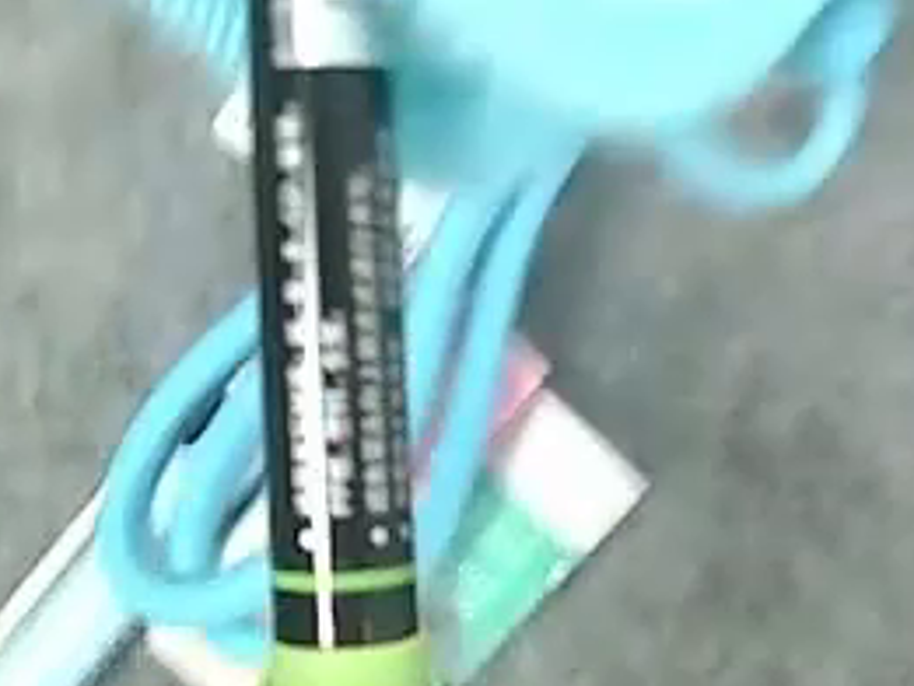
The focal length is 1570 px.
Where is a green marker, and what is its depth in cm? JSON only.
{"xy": [348, 677], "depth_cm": 12.8}
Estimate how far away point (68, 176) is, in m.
0.200
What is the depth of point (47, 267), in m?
0.202
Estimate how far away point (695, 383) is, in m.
0.216
